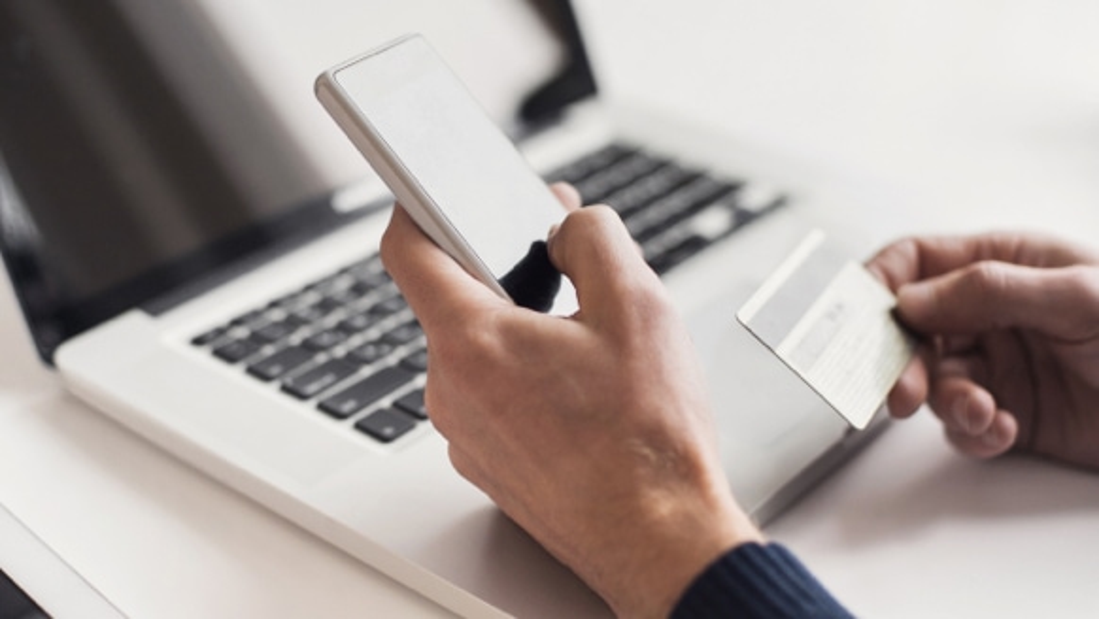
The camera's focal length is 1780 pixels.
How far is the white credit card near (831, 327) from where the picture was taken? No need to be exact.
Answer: 60 cm
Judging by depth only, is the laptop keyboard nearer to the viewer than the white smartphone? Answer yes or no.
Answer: no
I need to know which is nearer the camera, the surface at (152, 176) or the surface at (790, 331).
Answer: the surface at (790, 331)
